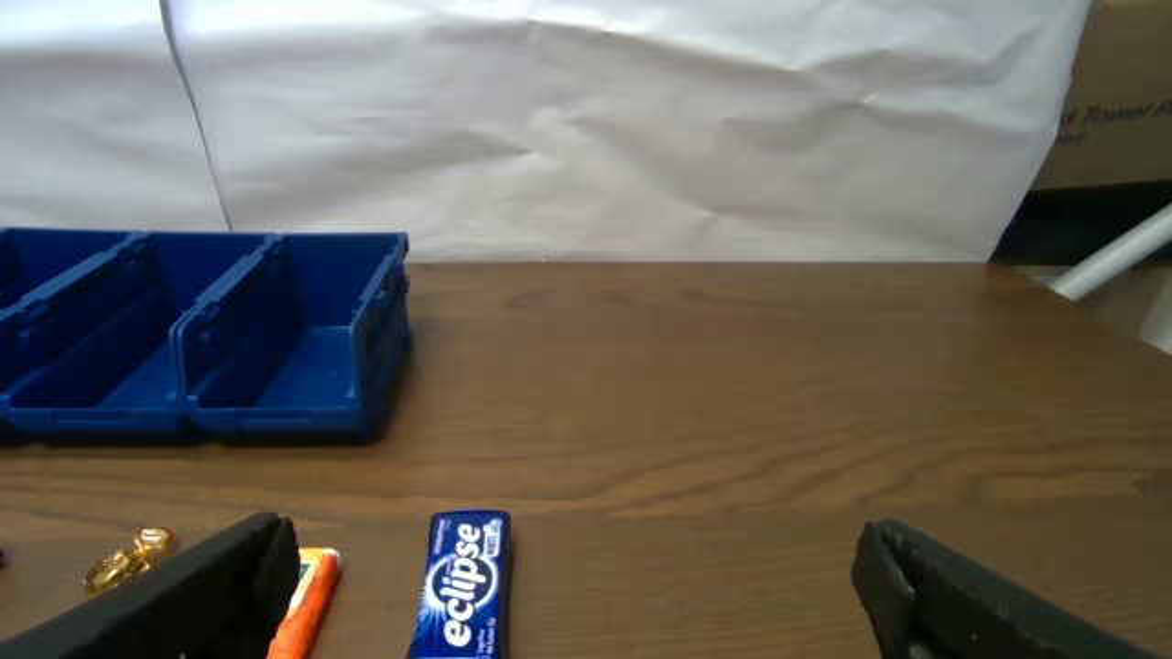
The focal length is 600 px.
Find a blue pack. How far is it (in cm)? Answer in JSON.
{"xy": [466, 575], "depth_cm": 26.2}
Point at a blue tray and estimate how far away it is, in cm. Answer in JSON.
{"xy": [226, 330], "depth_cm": 36.6}
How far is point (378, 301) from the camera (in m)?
0.38
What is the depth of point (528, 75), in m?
0.52
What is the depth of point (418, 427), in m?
0.39
